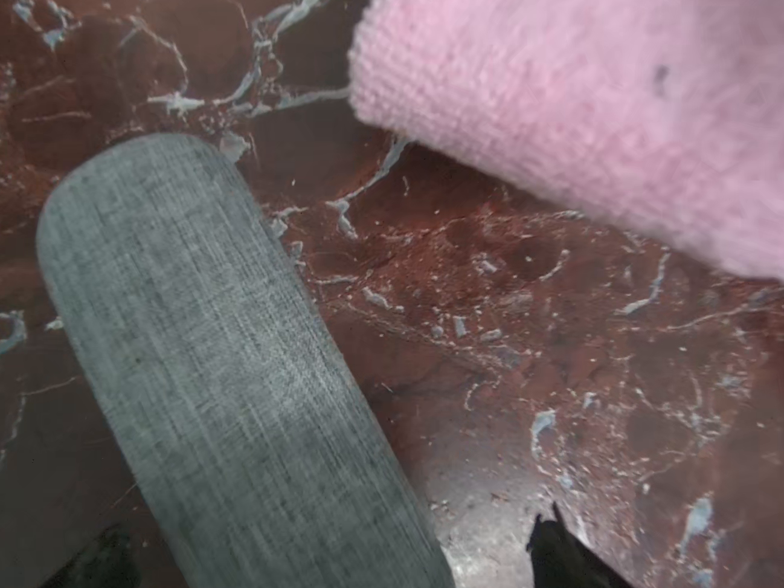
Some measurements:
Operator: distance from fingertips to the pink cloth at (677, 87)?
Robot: approx 10.7 centimetres
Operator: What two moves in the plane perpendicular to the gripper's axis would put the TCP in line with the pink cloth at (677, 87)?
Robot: right by 5.8 centimetres / up by 8.8 centimetres
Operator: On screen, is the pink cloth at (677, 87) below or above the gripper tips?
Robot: above
